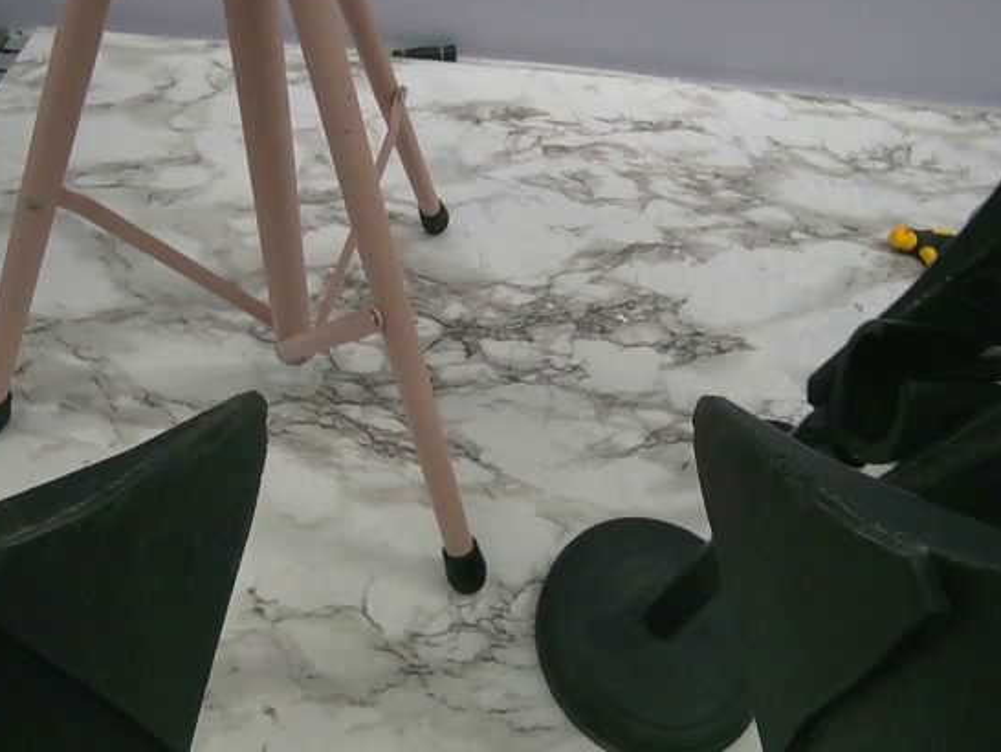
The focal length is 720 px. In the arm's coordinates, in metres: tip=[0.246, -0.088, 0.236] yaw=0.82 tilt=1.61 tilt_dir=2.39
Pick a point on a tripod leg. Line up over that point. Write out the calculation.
Tripod leg: at (43, 165)
Going straight down, the gripper lands at: (425, 704)
Gap right in the image ≈ -0.164 m
Gap up in the image ≈ 0.139 m
Image right, in the arm's axes = (cos(yaw), sin(yaw)) = (cos(0.82), sin(0.82)) = (0.682, 0.731)
Image up, in the arm's axes = (-sin(yaw), cos(yaw)) = (-0.731, 0.682)
Move = gap right * image right + gap up * image up = -0.164 * (0.682, 0.731) + 0.139 * (-0.731, 0.682) = (-0.213, -0.025) m
Goal = tip + move = (0.246, -0.088) + (-0.213, -0.025) = (0.033, -0.113) m
Length of the move = sqrt((-0.213)^2 + (-0.025)^2) = 0.214 m
Already lined up (within 0.02 m)? 0.214 >= 0.02, so no
